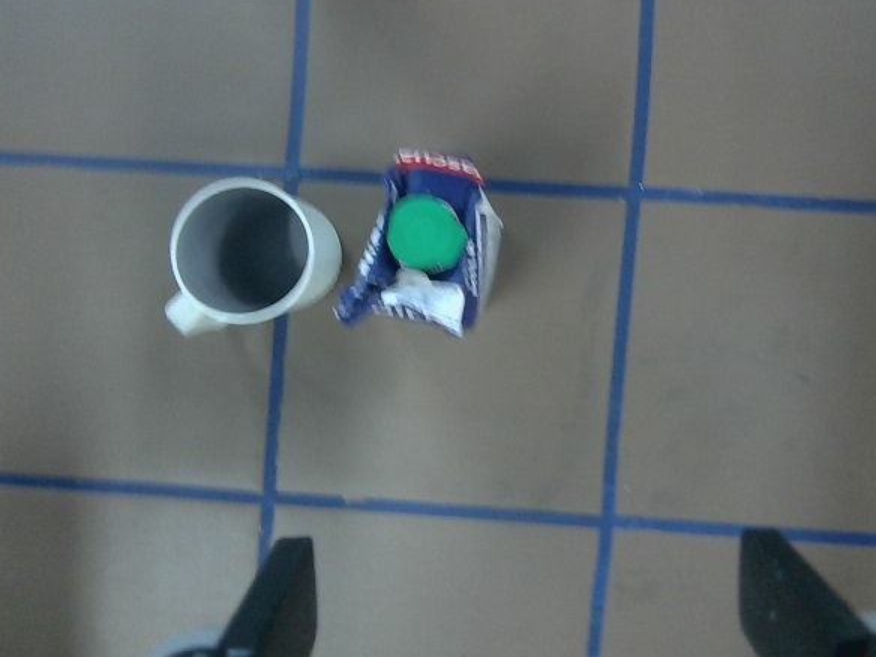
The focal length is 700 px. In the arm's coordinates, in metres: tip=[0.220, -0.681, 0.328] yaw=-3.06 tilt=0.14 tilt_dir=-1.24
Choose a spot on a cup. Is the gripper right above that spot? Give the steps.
Cup: at (255, 255)
Where the gripper would land: (507, 390)
Error right in the picture ≈ -0.175 m
Error up in the picture ≈ 0.100 m
Picture right, in the arm's axes = (cos(yaw), sin(yaw)) = (cos(-3.06), sin(-3.06)) = (-0.997, -0.082)
Picture up, in the arm's axes = (-sin(yaw), cos(yaw)) = (0.082, -0.997)
Move = error right × picture right + error up × picture up = -0.175 × (-0.997, -0.082) + 0.100 × (0.082, -0.997) = (0.183, -0.085) m
New position = tip + move = (0.220, -0.681) + (0.183, -0.085) = (0.403, -0.766) m
Distance to move = √(0.183² + (-0.085)²) = 0.202 m
Lined up (within 0.02 m)? 0.202 ≥ 0.02, so no
